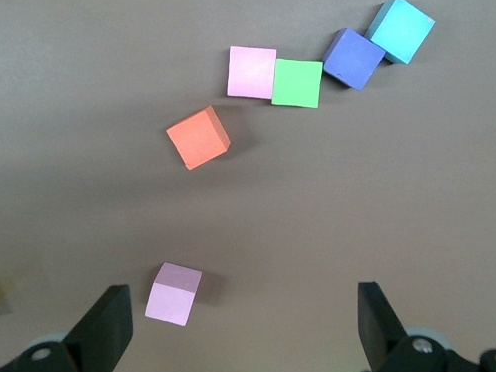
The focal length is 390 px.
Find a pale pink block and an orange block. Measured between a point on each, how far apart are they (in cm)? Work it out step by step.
Pale pink block: pixel (251, 65), depth ≈ 48.6 cm
Orange block: pixel (201, 138), depth ≈ 50.8 cm
Offset across the image ≈ 11.3 cm
Depth offset = 50.8 - 48.6 = 2.2 cm
Straight-line distance = √(offset across the image² + depth offset²) = √(11.3² + 2.2²) = 11.5 cm
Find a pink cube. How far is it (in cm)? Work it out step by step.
Location: (174, 289)
Edge pixels: (151, 287), (192, 300)
Span in pixels = √((192 - 151)² + (300 - 287)²) = 43 px
True span ≈ 6.3 cm
Distance = focal length × true span / span in pixels = 390 × 6.3 / 43 = 57.1 cm
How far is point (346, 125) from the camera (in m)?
0.56
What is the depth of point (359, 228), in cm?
60.1
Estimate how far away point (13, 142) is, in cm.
57.3
